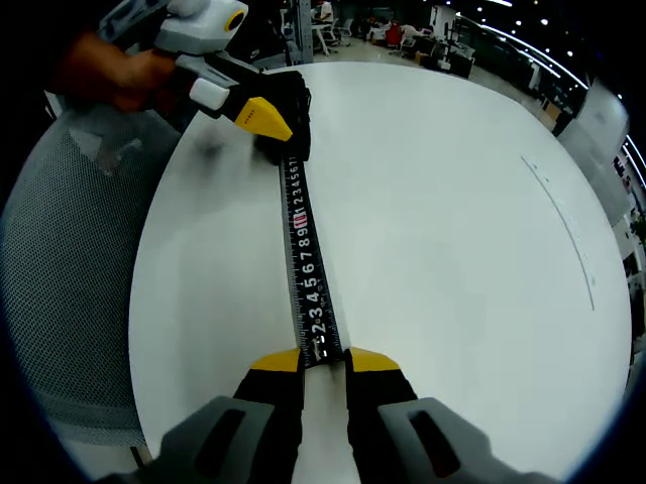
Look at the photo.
object width the tape measure located at 313,312: 24 millimeters
the tape measure located at 313,312 camera range: 124 millimeters
